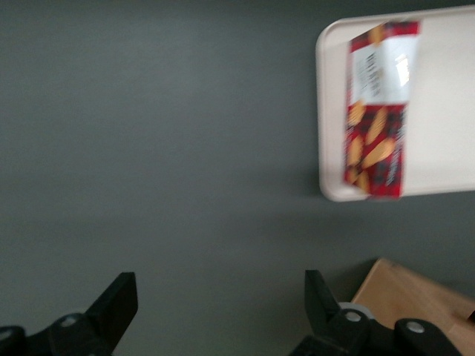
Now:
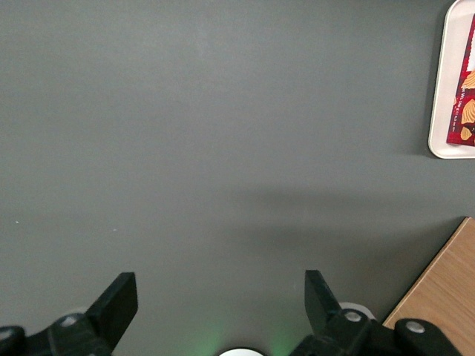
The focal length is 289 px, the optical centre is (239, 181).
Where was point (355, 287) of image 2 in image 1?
[267, 342]
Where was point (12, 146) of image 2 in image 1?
out of view
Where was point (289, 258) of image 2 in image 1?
[189, 317]
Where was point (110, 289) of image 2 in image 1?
on the gripper
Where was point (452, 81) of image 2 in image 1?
[335, 117]
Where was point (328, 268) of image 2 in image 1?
[234, 325]
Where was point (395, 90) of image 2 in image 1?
[275, 131]
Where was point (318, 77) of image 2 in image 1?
[187, 123]
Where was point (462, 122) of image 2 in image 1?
[351, 162]
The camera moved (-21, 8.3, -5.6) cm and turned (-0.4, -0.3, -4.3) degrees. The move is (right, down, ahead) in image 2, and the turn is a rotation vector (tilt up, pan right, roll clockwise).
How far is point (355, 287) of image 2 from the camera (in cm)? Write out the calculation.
Match in image 1: (267, 342)
Lens distortion: small
Without the rotation = (267, 342) rotated by (0.4, 0.3, 4.3) degrees = (256, 341)
Disparity in x = 256 - 355 = -99 px
Pixels from centre = 256 - 239 = 17 px
Depth = (focal length * move right - pixels from centre * move ahead) / disparity = (289 * (-21) - 17 * (-5.6)) / (-99) = (-6069 - (-95.2)) / (-99) = -5973.8 / (-99) = 60.3 cm
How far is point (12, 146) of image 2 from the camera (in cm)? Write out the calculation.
Match in image 1: out of view, so can't triangulate
Depth by eye ≈ 55.1 cm
